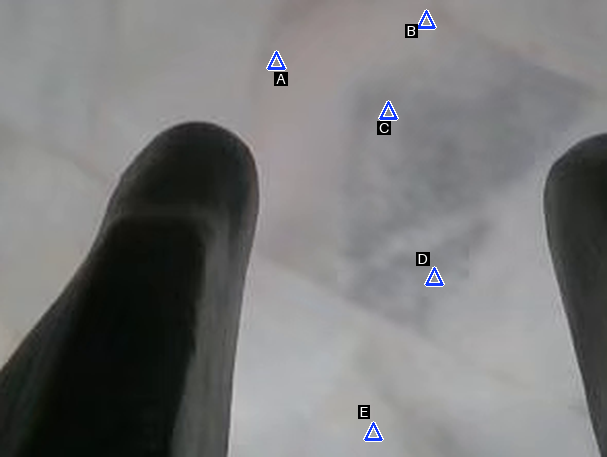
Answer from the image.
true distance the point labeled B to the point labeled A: 132 mm.
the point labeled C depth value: 680 mm.
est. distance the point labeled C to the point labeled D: 144 mm.
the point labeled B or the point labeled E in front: The point labeled B.
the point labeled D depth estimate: 701 mm.
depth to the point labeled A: 699 mm.
